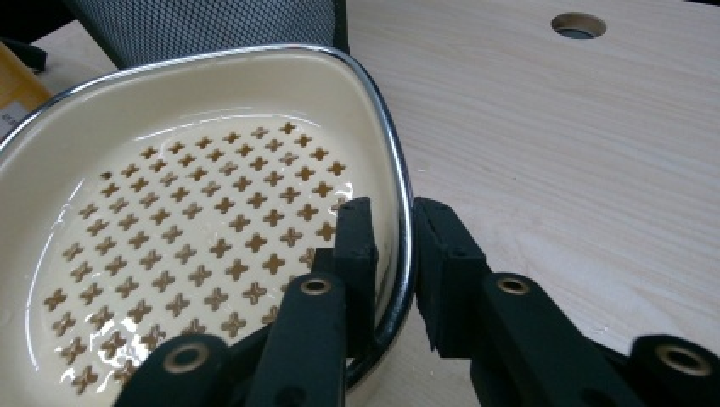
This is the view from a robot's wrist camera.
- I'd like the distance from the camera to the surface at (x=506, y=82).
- around 32.2 centimetres
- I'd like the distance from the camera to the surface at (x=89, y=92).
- around 14.1 centimetres
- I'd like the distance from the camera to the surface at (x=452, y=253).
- around 7.3 centimetres
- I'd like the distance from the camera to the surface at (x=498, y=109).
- around 30.2 centimetres
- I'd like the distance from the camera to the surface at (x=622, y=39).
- around 34.2 centimetres
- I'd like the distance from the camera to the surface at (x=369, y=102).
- around 11.3 centimetres
